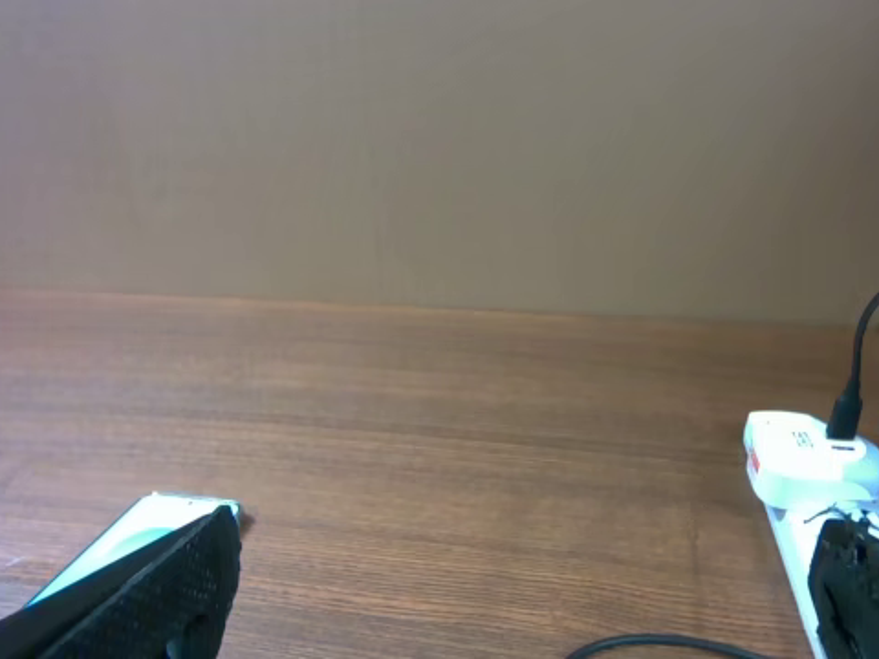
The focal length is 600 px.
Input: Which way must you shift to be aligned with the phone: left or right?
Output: left
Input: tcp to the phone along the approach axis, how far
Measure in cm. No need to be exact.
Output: 20 cm
